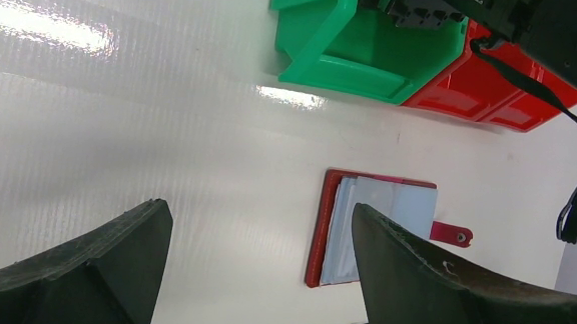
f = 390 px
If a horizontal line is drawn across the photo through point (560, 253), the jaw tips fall above it.
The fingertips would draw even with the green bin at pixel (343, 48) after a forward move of 19.0 cm.
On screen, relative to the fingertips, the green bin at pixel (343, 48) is higher.
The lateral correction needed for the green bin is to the right.
